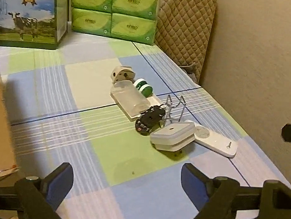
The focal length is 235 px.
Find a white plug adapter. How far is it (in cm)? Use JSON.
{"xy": [122, 74], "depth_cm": 50.6}
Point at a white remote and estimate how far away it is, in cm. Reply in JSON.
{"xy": [214, 141], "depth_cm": 41.3}
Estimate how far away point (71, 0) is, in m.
0.645
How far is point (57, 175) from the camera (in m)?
0.118
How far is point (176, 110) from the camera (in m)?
0.493
